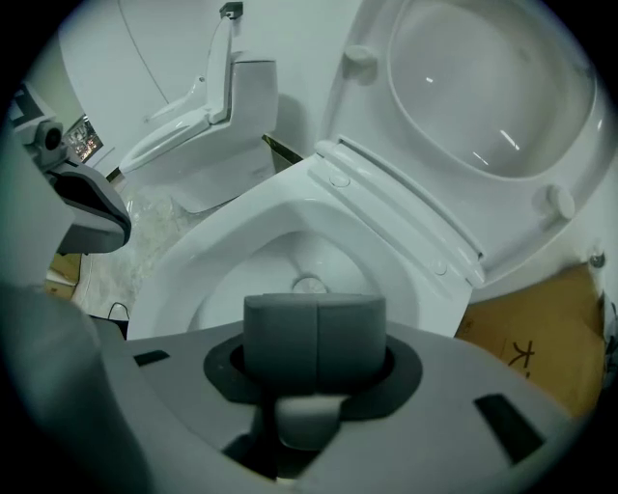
estimated depth of the surface at (x=277, y=158): 942 mm
the surface at (x=436, y=166) or the surface at (x=321, y=189) farther away: The surface at (x=321, y=189)
excess range of the surface at (x=227, y=149) relative to the surface at (x=276, y=195): 304 mm
the surface at (x=189, y=243) depth estimate: 162 mm
the surface at (x=442, y=224) depth value: 170 mm
dist the surface at (x=277, y=158) to the surface at (x=189, y=243): 992 mm
